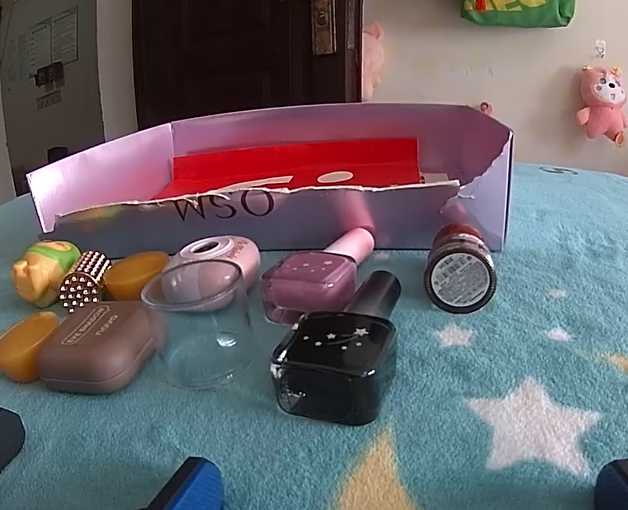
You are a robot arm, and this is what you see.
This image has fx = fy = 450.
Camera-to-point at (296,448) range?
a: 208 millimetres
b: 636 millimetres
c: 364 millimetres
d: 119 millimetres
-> d
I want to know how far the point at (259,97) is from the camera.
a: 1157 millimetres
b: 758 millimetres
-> a
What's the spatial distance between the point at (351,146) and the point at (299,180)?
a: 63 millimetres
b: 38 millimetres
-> a
